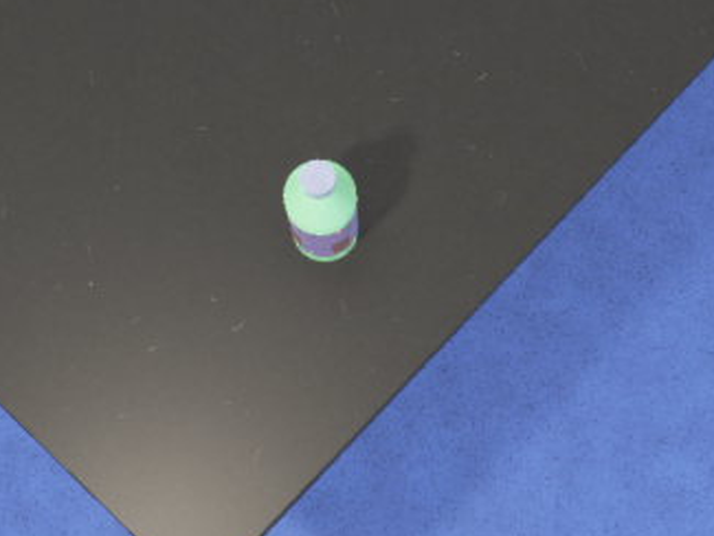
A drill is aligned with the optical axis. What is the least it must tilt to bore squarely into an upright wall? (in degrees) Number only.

75

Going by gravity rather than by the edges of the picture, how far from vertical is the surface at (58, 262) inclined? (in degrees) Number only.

90

